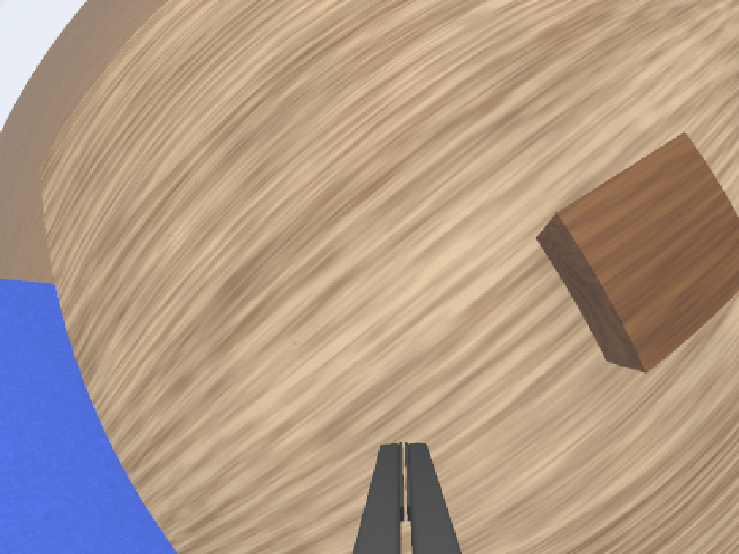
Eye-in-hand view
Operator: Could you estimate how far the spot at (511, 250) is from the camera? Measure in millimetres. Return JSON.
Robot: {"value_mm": 132}
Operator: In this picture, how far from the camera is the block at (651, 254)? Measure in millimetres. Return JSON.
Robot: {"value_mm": 86}
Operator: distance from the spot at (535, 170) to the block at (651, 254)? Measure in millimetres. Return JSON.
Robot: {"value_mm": 62}
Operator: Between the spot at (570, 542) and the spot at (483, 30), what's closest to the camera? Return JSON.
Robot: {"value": "spot at (570, 542)"}
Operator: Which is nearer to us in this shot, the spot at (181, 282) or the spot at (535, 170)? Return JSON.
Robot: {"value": "spot at (535, 170)"}
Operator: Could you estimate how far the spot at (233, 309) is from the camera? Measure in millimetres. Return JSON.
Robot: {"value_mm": 163}
